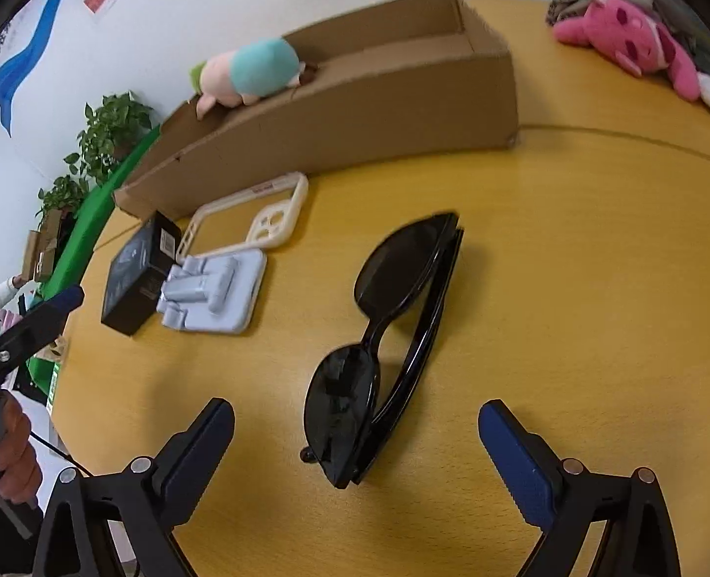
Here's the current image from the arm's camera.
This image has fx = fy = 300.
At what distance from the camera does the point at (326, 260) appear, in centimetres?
Depth: 19.7 centimetres.
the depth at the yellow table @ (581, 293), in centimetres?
12.4 centimetres from the camera.
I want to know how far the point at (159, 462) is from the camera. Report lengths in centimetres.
The depth is 6.1 centimetres.
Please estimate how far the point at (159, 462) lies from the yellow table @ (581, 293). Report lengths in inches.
The distance is about 7.5 inches.
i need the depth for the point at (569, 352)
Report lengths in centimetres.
It's about 11.5 centimetres away.
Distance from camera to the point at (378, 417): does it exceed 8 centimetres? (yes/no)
yes
